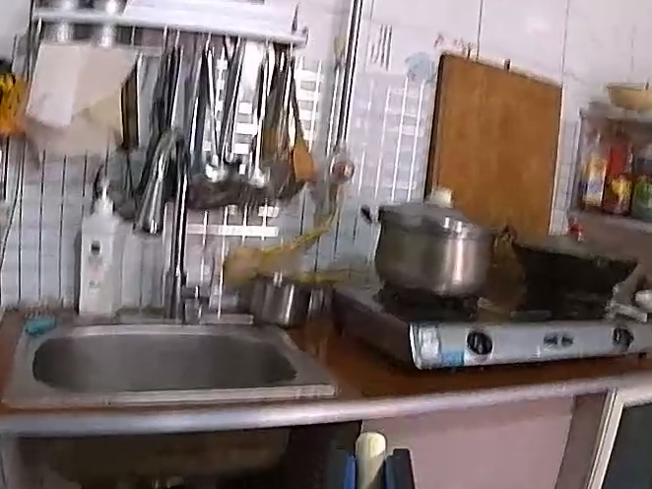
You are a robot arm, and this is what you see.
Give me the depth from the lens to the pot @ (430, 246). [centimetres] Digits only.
115.5
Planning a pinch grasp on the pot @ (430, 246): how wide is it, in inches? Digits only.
8.9
